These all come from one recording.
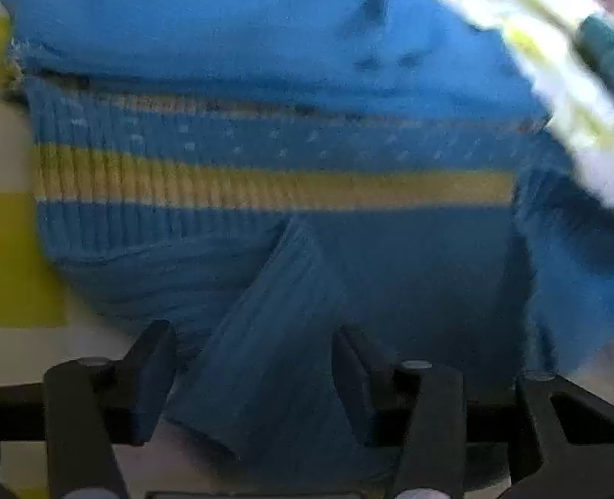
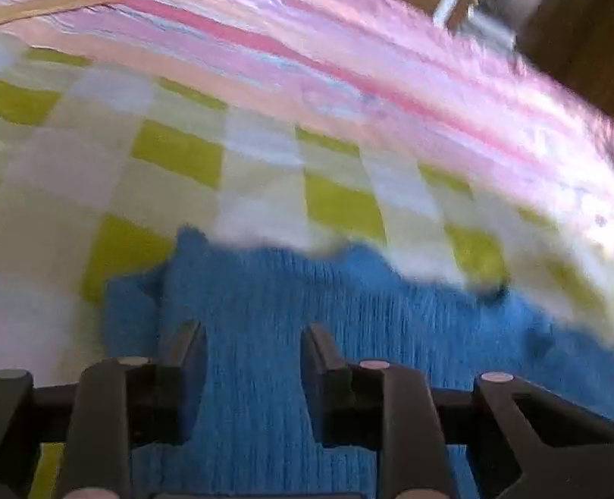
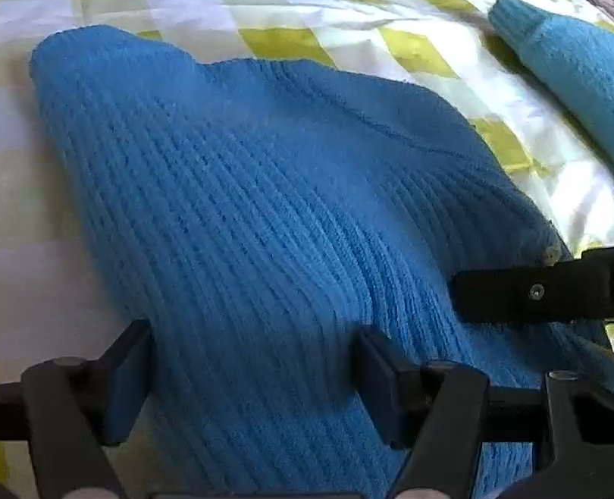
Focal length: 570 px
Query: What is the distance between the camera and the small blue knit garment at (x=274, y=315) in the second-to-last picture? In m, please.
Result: about 0.251 m
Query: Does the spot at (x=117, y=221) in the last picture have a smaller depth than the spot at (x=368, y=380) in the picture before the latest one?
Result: no
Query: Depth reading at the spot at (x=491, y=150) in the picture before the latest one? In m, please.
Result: about 0.620 m
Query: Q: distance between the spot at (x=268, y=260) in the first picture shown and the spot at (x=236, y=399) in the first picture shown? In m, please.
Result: about 0.056 m
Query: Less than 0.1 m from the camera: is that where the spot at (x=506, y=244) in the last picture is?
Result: no
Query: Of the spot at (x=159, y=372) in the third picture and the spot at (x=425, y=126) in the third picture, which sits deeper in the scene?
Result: the spot at (x=425, y=126) in the third picture
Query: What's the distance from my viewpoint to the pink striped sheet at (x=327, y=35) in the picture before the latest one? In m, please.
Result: about 0.675 m
